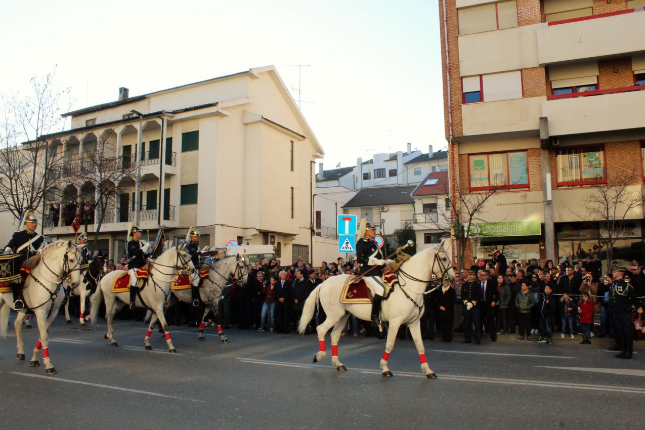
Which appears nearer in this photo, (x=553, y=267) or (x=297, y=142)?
(x=553, y=267)

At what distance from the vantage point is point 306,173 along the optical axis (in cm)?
3994

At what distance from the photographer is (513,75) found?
23.8 m

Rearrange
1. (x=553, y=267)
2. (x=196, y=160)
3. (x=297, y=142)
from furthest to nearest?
(x=297, y=142) > (x=196, y=160) > (x=553, y=267)

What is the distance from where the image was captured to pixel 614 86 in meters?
23.1

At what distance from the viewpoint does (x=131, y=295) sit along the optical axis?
43.5ft

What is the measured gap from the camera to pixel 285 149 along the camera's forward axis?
36.7 meters

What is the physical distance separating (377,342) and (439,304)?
213 cm

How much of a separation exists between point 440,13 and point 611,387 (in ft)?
70.3

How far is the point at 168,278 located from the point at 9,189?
20.5 meters

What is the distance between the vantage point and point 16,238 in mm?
10773

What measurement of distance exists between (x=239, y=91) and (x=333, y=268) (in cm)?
1776

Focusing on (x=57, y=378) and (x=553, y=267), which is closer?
(x=57, y=378)

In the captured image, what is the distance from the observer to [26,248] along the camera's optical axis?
10836 mm

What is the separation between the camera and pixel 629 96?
2180 cm

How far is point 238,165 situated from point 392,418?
28.1 metres

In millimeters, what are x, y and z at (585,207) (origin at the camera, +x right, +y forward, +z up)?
(11371, 22625, 339)

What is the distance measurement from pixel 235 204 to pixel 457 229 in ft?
52.4

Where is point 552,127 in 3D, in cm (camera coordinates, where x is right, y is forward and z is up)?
(995, 2267, 380)

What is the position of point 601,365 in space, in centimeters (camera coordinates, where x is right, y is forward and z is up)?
(574, 1075, -309)

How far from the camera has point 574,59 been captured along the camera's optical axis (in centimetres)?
2292

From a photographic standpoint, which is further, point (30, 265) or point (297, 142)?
point (297, 142)

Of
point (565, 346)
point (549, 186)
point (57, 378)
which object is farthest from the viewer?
point (549, 186)
